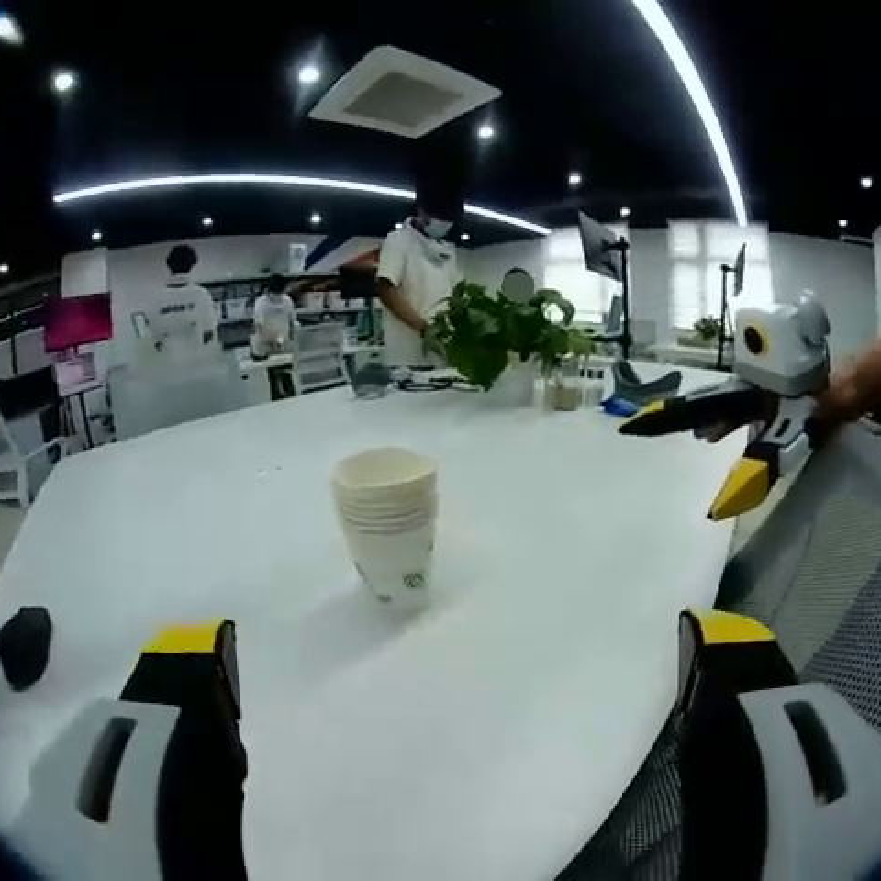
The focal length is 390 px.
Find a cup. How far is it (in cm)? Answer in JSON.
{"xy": [382, 487], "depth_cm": 22.9}
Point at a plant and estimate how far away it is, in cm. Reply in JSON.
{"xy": [479, 329], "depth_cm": 82.0}
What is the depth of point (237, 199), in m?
3.687
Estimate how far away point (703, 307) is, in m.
4.430
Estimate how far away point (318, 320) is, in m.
5.376
